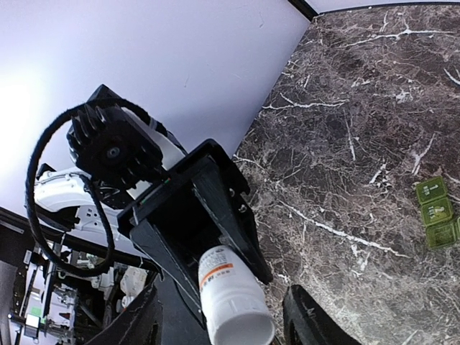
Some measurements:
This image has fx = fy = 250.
Question: 0.2 m forward along the gripper axis — would that still leave it short of the pill box located at (437,211)? Return a boolean.
Answer: false

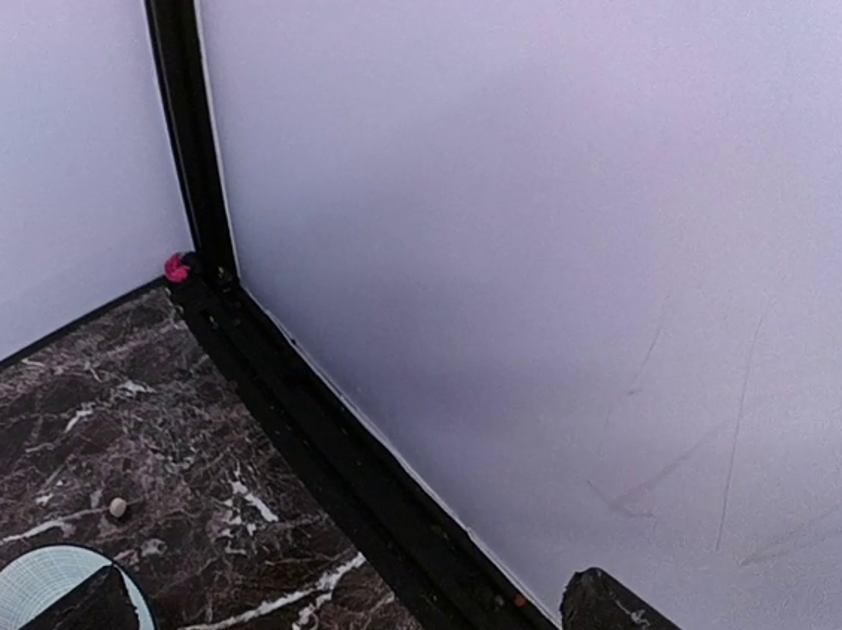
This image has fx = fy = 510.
Question: 0.4 m forward along the gripper axis — would that still leave it short of the marble located at (69,420)? Return a boolean.
Answer: false

